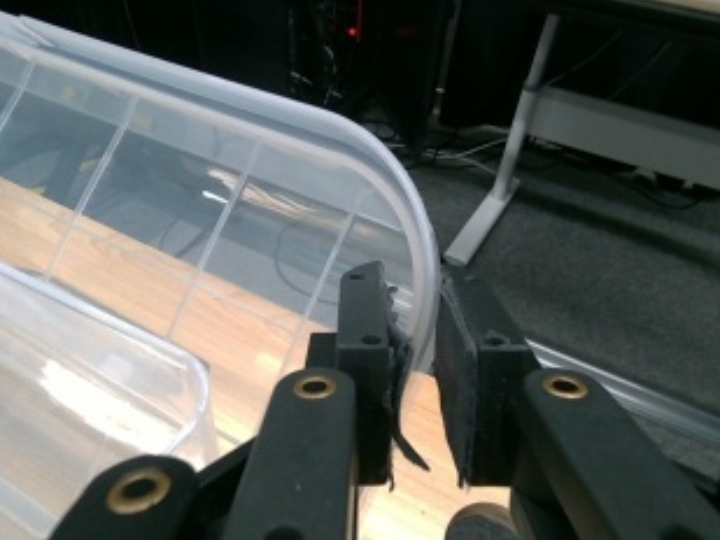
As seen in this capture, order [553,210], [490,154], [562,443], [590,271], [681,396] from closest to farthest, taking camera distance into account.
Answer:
[562,443] < [681,396] < [590,271] < [553,210] < [490,154]

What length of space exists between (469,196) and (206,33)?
2.991 ft

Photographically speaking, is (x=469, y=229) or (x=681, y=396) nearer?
(x=681, y=396)

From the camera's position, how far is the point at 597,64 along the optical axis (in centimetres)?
146.7

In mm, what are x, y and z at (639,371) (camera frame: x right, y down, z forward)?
(655, 238, 1169)

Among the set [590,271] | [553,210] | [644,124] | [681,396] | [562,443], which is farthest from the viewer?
[553,210]

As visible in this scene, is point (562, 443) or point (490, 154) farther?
point (490, 154)

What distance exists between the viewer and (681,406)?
1.101 metres

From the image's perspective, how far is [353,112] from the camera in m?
1.911

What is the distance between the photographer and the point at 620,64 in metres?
1.447

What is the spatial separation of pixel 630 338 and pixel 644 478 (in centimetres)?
135.8

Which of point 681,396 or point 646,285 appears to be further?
point 646,285

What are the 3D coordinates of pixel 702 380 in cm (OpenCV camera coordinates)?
(80.0, 25.9, 116.0)

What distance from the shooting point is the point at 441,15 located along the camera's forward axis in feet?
5.036

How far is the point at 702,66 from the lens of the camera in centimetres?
140.2

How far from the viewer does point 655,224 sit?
1.588 meters

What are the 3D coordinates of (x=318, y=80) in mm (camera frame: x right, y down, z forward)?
(-136, -619, 1651)

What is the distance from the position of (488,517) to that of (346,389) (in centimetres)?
24.2

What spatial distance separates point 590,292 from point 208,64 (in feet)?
4.034

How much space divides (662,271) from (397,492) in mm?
1439

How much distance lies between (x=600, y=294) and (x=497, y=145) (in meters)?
0.700

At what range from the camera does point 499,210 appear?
5.085 feet

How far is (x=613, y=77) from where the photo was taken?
1477 millimetres
